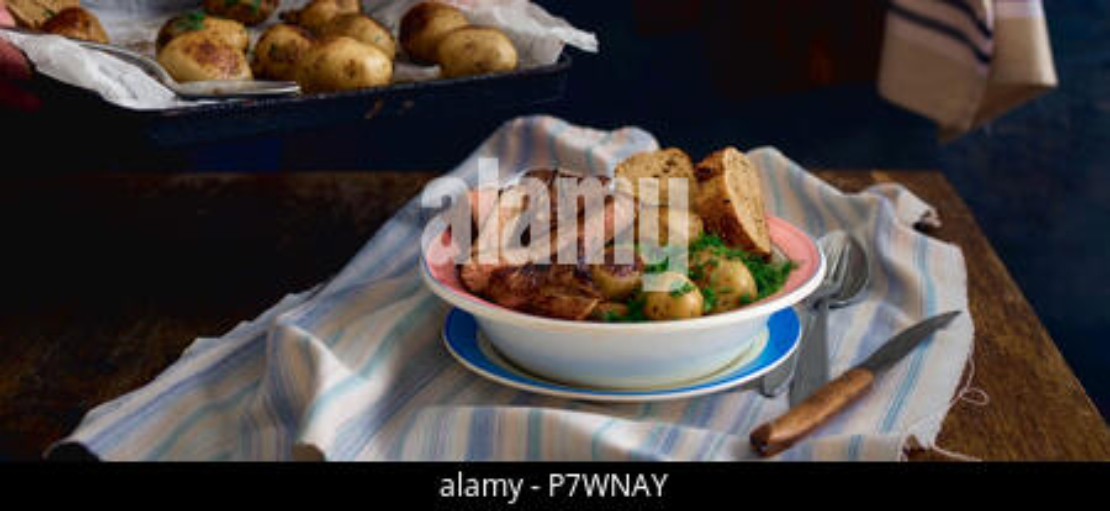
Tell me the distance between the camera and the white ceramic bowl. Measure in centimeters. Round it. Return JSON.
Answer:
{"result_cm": 94}
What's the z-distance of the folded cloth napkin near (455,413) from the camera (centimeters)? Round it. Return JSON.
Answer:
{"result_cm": 95}
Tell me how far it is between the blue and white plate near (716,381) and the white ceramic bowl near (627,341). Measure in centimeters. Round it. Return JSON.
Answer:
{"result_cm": 6}
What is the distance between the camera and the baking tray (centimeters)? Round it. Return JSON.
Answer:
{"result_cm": 108}
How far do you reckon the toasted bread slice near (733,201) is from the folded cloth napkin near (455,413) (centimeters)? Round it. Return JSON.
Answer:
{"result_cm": 23}
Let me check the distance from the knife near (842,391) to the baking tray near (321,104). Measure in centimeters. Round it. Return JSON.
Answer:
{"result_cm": 37}
